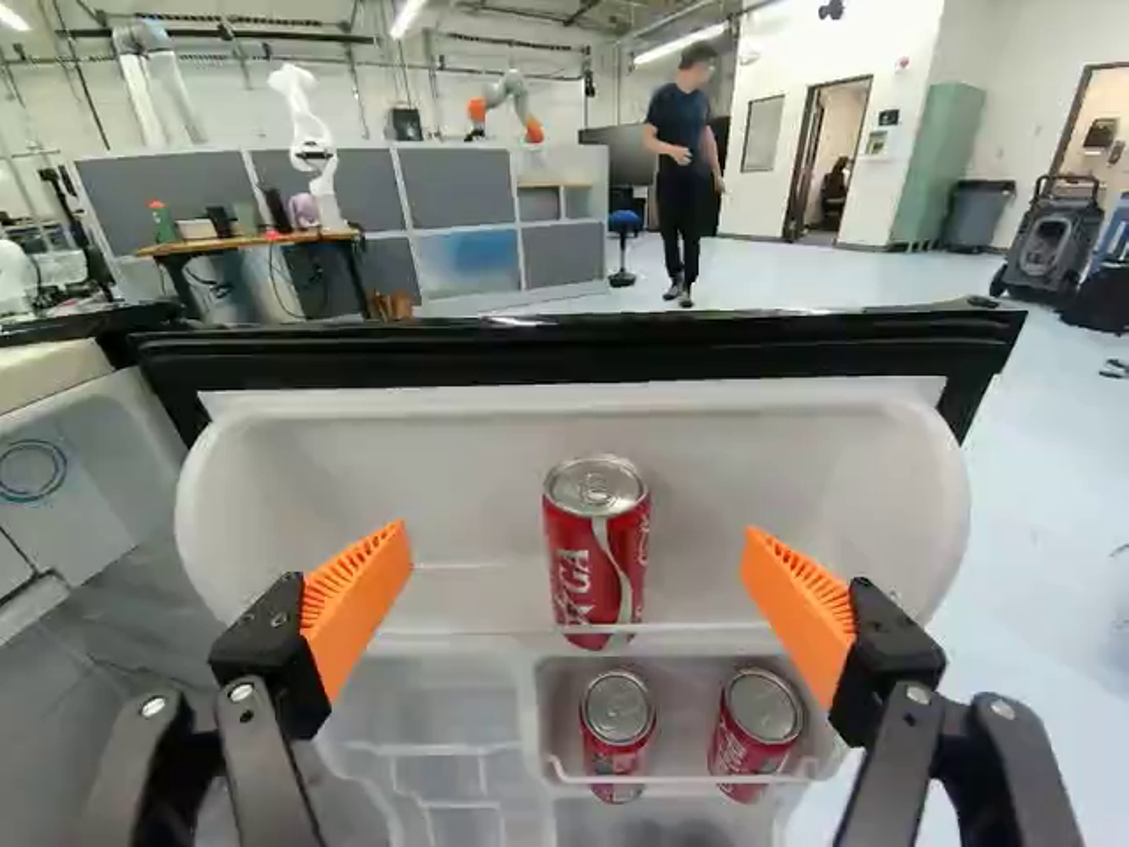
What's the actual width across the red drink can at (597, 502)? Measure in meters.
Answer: Roughly 0.050 meters.
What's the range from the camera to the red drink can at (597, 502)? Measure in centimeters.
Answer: The depth is 20.4 centimeters.
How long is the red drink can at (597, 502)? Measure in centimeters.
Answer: I make the red drink can at (597, 502) about 8.9 centimeters.
